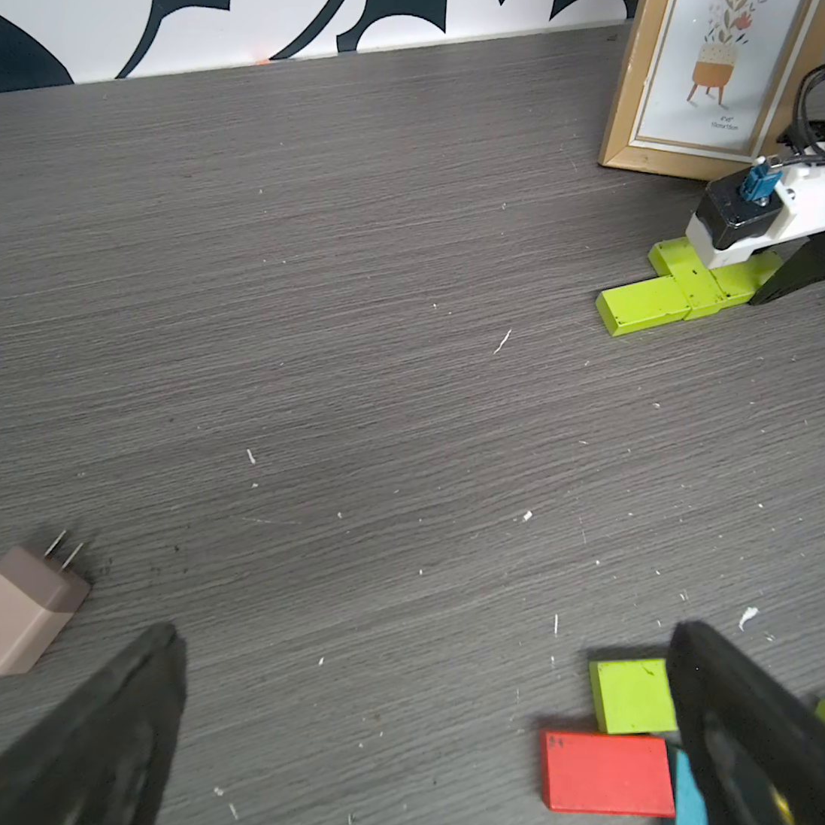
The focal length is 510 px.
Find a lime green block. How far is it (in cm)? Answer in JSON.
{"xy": [632, 702], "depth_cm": 25.4}
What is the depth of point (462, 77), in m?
0.496
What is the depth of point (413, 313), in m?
0.369
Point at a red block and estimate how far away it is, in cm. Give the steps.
Pixel: (608, 774)
Endpoints: (543, 771), (669, 777)
Apparent span = sqrt((669 - 543)^2 + (777 - 771)^2) = 126 px
Physical span: about 5.9 cm
Depth = focal length * physical span / apparent span = 510 * 5.9 / 126 = 23.9 cm
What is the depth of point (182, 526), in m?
0.297
